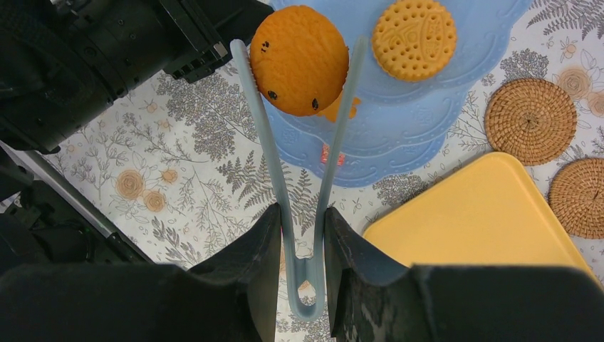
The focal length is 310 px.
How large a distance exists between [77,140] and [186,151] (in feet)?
0.498

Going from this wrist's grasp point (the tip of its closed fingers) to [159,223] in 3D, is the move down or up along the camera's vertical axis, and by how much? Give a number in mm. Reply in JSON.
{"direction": "down", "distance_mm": 46}

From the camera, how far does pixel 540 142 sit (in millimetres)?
371

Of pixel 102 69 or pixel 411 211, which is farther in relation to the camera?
pixel 411 211

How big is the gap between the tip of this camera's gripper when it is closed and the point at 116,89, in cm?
14.4

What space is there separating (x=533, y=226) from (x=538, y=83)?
17.6 cm

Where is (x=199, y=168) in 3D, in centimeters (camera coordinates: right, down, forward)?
(-13.7, -0.8, 40.1)

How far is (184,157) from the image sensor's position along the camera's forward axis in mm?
402

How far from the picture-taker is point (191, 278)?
0.040m

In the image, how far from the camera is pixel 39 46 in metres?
0.138

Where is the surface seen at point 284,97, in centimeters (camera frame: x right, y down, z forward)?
(-0.8, -3.1, 12.6)

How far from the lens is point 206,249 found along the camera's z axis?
0.400 meters

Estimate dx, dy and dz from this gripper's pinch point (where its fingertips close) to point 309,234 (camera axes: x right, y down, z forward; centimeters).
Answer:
(0.6, 5.8, 24.3)

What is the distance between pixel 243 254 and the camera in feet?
0.282

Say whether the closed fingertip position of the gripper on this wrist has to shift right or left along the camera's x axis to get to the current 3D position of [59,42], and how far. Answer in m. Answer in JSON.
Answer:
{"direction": "left", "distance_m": 0.117}

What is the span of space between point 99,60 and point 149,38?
34 millimetres

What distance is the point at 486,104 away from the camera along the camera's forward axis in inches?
14.90

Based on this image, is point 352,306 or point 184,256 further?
point 184,256

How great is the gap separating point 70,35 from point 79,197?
320 mm

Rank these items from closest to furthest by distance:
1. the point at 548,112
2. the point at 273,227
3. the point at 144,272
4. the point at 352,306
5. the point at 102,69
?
1. the point at 144,272
2. the point at 352,306
3. the point at 273,227
4. the point at 102,69
5. the point at 548,112

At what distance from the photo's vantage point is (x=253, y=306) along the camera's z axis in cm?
6.8

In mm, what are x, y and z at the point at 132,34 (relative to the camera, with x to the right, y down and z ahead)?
(-106, -86, 187)

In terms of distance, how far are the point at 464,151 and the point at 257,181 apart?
0.262 metres

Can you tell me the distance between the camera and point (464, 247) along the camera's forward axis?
1.241 feet

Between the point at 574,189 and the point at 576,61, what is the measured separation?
0.157 meters

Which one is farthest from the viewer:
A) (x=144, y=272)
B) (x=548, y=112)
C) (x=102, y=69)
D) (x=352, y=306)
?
(x=548, y=112)

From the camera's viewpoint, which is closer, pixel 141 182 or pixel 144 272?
pixel 144 272
